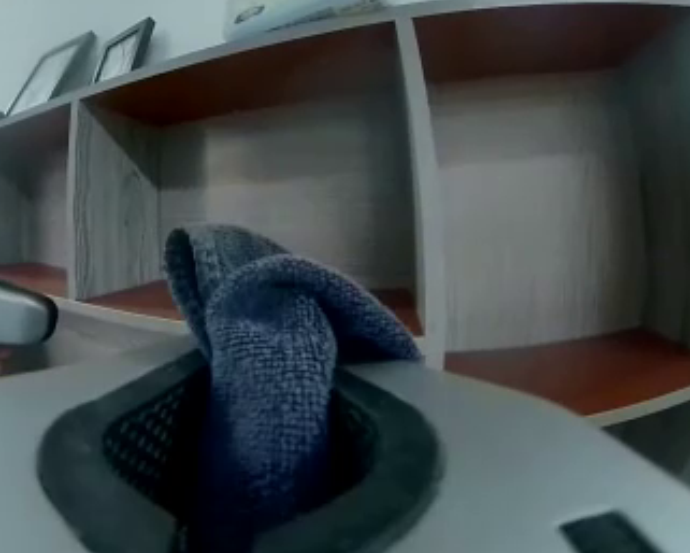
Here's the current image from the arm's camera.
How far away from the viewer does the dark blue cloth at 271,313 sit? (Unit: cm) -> 8.2
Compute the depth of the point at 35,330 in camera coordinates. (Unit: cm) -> 11.7
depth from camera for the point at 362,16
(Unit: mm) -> 176
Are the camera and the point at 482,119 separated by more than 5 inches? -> Yes.
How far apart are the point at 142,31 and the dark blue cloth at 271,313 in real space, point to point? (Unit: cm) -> 46.0
